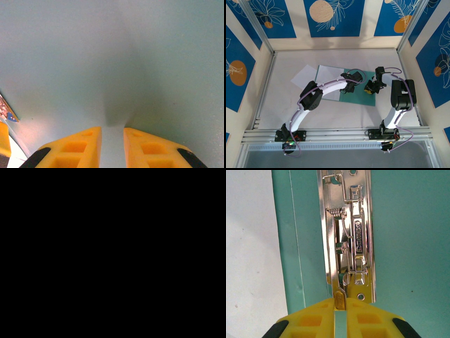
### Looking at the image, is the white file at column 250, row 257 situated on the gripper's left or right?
left

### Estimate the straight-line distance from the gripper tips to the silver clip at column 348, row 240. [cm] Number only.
4.5

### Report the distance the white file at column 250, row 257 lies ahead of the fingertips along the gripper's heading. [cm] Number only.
2.7

